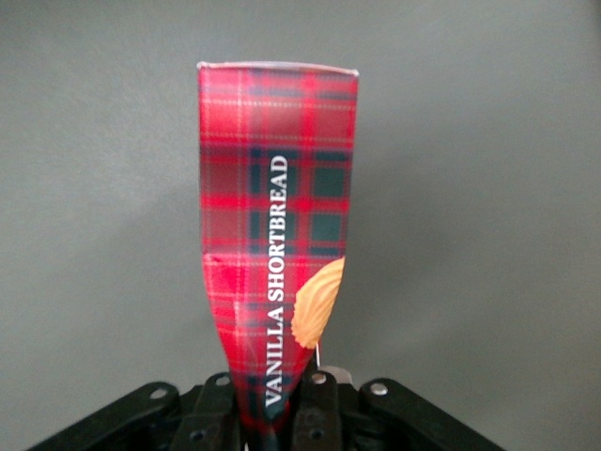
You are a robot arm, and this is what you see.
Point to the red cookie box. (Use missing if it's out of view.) 278,236
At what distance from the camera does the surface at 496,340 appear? 13.8 inches
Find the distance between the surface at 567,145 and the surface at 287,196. 13.0 inches
